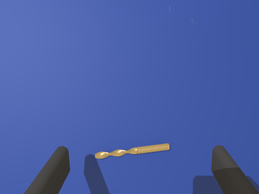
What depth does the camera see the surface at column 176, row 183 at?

Roughly 214 millimeters from the viewpoint.

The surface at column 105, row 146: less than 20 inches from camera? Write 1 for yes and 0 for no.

1

